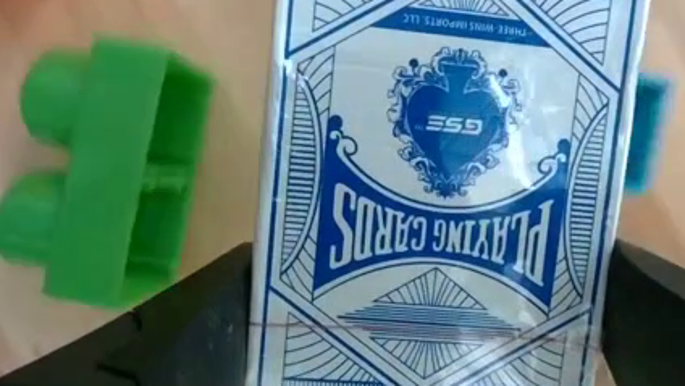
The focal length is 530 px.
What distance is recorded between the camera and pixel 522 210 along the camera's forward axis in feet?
0.30

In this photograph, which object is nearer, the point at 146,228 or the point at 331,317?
the point at 331,317

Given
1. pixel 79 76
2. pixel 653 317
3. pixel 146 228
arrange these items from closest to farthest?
1. pixel 653 317
2. pixel 79 76
3. pixel 146 228

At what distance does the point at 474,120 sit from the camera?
0.293ft

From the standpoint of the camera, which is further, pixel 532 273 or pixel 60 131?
pixel 60 131

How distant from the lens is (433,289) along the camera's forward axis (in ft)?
0.30

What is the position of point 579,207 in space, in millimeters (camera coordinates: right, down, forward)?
(42, 3, 90)

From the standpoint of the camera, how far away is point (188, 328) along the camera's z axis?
0.07 metres

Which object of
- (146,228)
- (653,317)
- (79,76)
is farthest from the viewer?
(146,228)

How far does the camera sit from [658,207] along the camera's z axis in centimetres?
15.8

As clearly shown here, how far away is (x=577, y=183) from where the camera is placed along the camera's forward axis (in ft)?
0.29

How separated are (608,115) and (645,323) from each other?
0.04m

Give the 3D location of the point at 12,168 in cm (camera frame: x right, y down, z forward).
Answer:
(-9.4, -0.7, 15.8)

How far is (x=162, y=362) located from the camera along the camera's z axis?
6.6 cm

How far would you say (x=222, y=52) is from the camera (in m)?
0.16

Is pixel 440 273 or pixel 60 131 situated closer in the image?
pixel 440 273

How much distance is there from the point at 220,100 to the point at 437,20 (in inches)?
3.42

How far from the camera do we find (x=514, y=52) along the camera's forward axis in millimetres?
88

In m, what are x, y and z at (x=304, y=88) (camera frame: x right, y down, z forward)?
(-0.006, -0.018, 0.090)

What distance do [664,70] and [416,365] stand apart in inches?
5.08

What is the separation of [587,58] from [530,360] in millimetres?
55

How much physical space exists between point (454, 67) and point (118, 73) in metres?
0.08

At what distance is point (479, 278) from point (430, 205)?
0.051 ft
